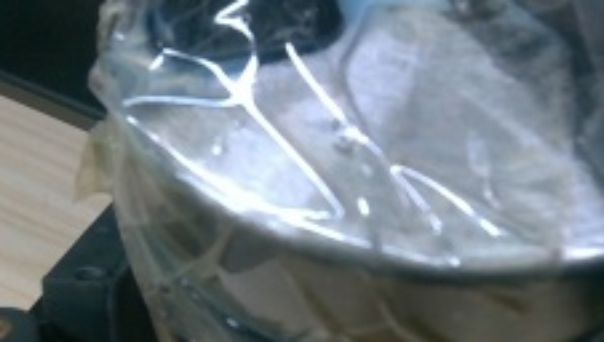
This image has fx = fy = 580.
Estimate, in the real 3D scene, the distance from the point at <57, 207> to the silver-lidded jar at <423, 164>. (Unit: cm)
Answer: 18.7 cm
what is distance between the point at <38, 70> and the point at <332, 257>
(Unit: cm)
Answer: 23.9 cm
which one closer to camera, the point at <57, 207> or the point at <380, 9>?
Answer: the point at <380, 9>
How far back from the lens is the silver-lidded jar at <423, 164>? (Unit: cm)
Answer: 5.2 cm
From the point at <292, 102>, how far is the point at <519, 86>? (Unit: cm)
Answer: 2.4 cm
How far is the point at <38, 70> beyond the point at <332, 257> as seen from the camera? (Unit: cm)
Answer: 20.3 cm
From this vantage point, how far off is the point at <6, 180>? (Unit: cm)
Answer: 21.9 cm
